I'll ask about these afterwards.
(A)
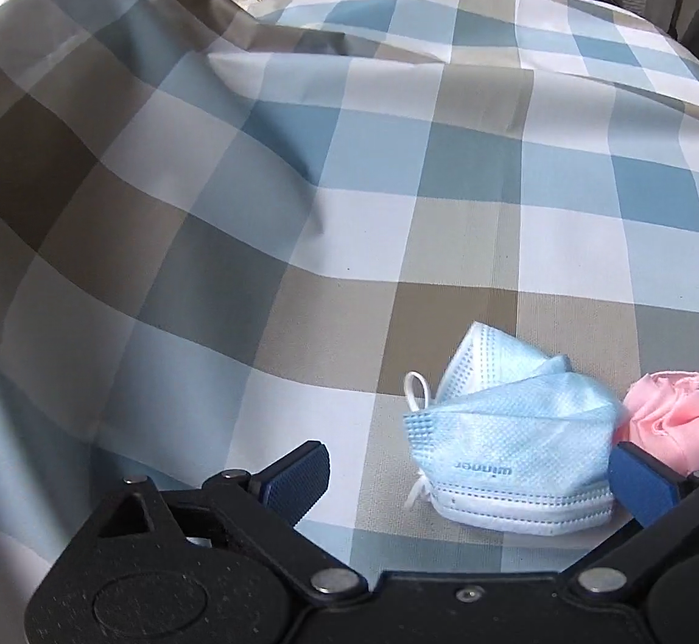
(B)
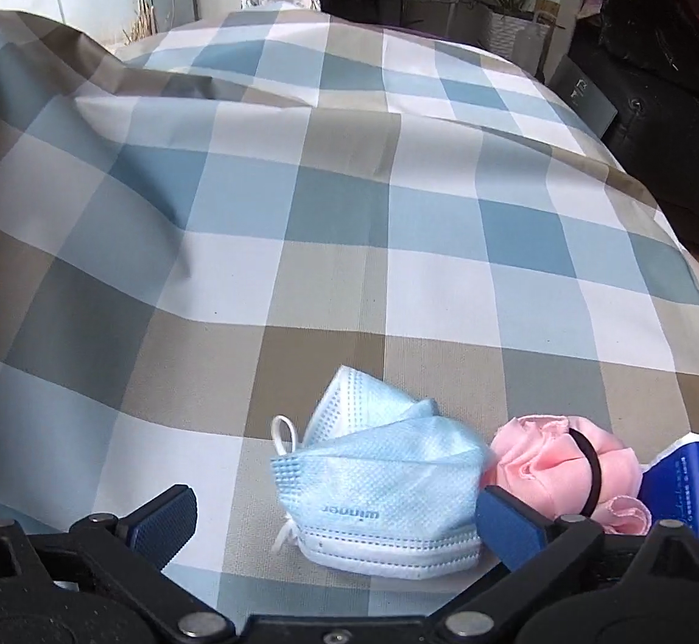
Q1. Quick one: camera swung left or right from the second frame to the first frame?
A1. Left

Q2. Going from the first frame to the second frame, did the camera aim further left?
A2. No

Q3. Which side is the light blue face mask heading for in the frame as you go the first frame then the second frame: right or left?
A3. Left

